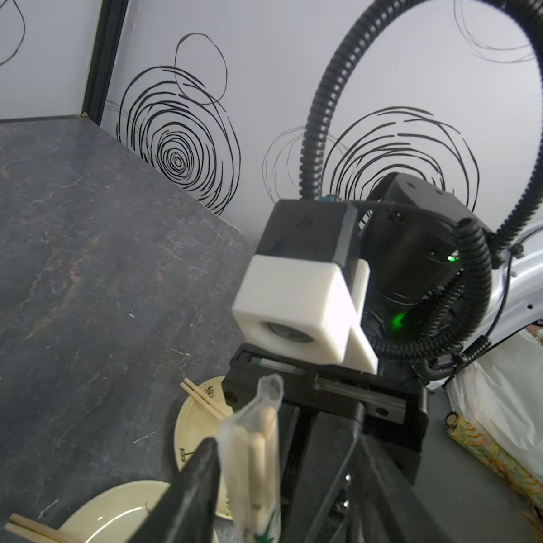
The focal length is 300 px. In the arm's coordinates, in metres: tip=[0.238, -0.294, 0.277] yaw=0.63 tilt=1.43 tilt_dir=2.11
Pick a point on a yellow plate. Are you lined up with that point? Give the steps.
Yellow plate: at (196, 425)
Spot straight below the gripper: below the image
Gap right in the image ≈ 0.043 m
Gap up in the image ≈ 0.140 m
Image right, in the arm's axes = (cos(yaw), sin(yaw)) = (cos(0.63), sin(0.63)) = (0.808, 0.589)
Image up, in the arm's axes = (-sin(yaw), cos(yaw)) = (-0.589, 0.808)
Move = gap right · image right + gap up · image up = 0.043 · (0.808, 0.589) + 0.140 · (-0.589, 0.808) = (-0.048, 0.138) m
New position = tip + move = (0.238, -0.294) + (-0.048, 0.138) = (0.190, -0.156) m
Distance to move = √((-0.048)² + 0.138²) = 0.146 m
Lined up (within 0.02 m)? 0.146 ≥ 0.02, so no
